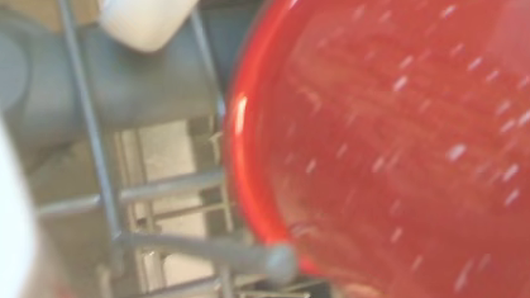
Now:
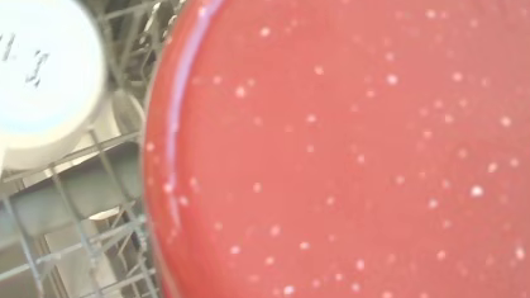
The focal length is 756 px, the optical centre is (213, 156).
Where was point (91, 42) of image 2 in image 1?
out of view
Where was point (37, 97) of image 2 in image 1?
out of view
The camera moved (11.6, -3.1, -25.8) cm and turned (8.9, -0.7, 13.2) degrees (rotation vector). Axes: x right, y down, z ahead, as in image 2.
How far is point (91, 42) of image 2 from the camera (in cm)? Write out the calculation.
In image 1: out of view, so can't triangulate
Estimated depth: about 40.0 cm
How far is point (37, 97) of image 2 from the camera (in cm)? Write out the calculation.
In image 1: out of view, so can't triangulate
Estimated depth: about 39.5 cm
